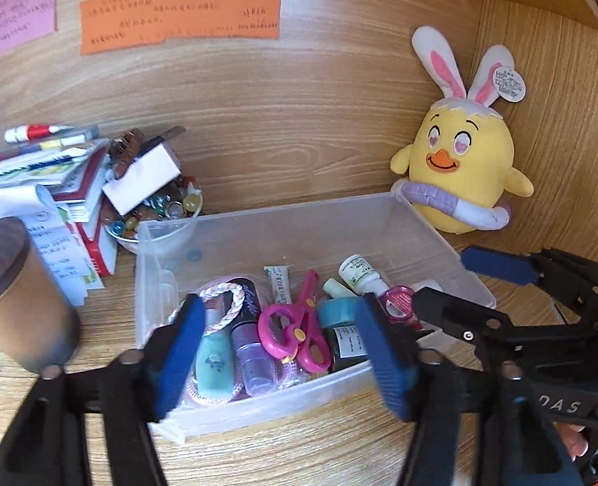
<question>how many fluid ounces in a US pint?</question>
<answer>16 fl oz</answer>
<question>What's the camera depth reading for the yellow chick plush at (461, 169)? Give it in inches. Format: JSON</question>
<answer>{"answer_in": 11.9}</answer>
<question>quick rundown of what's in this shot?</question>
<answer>A clear plastic bin holds small bottles, tubes and a pair of pink scissors, with black and blue gripper parts in front of it. A yellow plush with bunny ears sits behind it on the right. On the left are a stack of books and papers, a bowl of small items and a brown and dark cup-like object.</answer>
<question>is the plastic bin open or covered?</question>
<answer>The bin is open, with no lid on top.</answer>
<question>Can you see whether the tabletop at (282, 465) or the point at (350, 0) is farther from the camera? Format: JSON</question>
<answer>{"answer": "point at (350, 0)"}</answer>
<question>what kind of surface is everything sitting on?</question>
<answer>It's all on a light wood-grain desk or shelf surface.</answer>
